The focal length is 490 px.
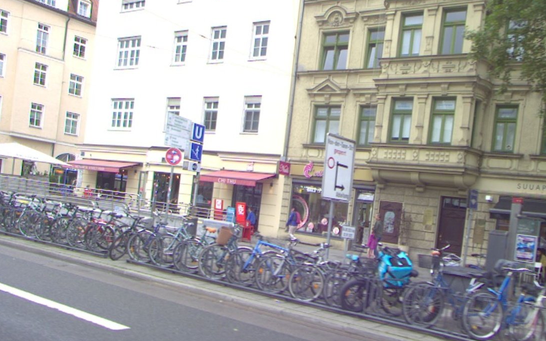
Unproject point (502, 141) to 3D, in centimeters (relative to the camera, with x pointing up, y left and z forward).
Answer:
(111, -907, 1917)

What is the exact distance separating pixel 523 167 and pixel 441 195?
319 cm

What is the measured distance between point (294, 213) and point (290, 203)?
280 cm

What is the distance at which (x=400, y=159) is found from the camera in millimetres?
19476

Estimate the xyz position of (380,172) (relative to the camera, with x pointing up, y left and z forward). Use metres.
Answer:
(-0.07, -4.43, 20.12)

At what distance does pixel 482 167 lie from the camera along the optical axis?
738 inches

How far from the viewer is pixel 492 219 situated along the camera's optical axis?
60.1 feet

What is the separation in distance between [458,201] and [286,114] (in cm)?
899

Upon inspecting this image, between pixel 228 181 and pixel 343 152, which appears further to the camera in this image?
pixel 228 181

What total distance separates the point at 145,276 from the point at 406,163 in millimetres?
12629

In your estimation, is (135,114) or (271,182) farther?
(135,114)

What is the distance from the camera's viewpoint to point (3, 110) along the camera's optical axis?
159 ft

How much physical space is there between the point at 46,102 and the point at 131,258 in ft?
147

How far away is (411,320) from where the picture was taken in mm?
7111

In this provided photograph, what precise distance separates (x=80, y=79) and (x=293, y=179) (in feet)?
124

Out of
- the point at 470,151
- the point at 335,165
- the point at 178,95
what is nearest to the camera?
the point at 335,165

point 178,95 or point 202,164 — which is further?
point 178,95

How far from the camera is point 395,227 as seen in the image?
2044 cm

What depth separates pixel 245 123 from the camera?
25984mm

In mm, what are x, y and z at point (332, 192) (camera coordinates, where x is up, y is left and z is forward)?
(-547, -1543, 12632)

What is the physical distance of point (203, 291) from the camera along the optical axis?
8722mm

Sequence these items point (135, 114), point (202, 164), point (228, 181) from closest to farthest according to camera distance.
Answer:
1. point (228, 181)
2. point (202, 164)
3. point (135, 114)

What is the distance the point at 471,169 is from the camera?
1815 centimetres
